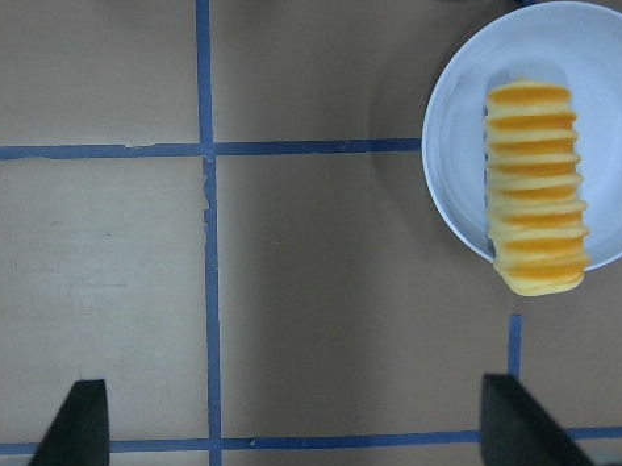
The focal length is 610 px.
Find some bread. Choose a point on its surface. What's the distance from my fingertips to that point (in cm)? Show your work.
Where the fingertips would meet: pixel (290, 389), depth ≈ 16.0 cm
Bread: pixel (538, 231), depth ≈ 41.5 cm
Forward = object depth - fingertip depth = 41.5 - 16.0 = 25.5 cm
Right of the fingertips ≈ 18.8 cm
Down from the fingertips ≈ -1.5 cm
Distance = √(forward² + right² + down²) = √(25.5² + 18.8² + (-1.5)²) = 31.7 cm
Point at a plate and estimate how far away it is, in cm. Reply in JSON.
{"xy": [583, 46], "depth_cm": 45.5}
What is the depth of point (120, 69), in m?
0.460
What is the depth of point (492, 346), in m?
0.488
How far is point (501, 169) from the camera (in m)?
0.435
